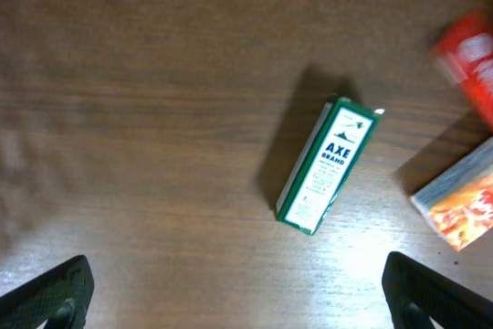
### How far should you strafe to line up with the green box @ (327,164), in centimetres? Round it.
right by 6 cm

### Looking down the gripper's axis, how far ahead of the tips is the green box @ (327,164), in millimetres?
~104 mm

